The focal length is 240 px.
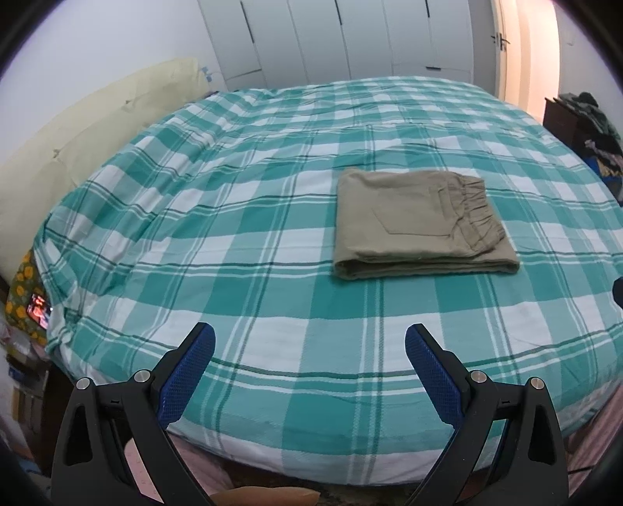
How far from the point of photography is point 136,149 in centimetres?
56.4

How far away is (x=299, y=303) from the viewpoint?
0.33 metres

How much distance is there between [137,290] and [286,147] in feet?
1.81

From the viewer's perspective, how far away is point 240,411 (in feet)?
0.74

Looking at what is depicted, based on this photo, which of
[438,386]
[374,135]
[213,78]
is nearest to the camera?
[438,386]

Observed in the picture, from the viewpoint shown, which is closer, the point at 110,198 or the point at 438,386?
the point at 438,386

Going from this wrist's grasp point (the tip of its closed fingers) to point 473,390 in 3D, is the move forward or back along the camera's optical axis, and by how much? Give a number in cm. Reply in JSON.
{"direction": "back", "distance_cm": 7.5}

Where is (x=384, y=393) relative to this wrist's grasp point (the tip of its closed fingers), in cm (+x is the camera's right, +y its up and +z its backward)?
(8.1, -11.1, -8.8)

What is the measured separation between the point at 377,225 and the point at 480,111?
2.857 ft

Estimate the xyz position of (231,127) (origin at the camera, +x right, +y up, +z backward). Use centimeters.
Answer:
(-34.5, 57.6, -90.6)

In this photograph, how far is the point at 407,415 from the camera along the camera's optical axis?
0.19 m

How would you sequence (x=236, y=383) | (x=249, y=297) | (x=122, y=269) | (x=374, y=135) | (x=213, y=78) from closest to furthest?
(x=236, y=383) < (x=249, y=297) < (x=122, y=269) < (x=374, y=135) < (x=213, y=78)

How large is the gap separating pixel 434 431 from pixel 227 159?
0.80m

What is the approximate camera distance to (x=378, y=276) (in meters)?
0.33

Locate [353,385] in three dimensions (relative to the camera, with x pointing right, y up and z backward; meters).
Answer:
(0.049, -0.141, -0.234)

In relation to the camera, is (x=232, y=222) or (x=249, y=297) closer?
(x=249, y=297)

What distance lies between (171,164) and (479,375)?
861 mm

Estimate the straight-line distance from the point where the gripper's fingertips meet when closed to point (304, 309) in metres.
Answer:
0.20

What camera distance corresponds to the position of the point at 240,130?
85.4cm

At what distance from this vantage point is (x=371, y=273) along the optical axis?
333 mm

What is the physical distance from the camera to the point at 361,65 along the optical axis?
5.476ft

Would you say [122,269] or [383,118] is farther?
[383,118]

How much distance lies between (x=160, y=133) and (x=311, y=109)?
2.082ft

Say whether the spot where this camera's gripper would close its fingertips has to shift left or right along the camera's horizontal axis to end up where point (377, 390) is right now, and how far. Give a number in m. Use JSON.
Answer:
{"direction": "right", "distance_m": 0.074}

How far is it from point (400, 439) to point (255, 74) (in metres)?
2.70

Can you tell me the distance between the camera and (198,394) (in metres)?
0.24

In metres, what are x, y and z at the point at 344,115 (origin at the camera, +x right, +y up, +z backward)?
(0.133, 0.544, -0.789)
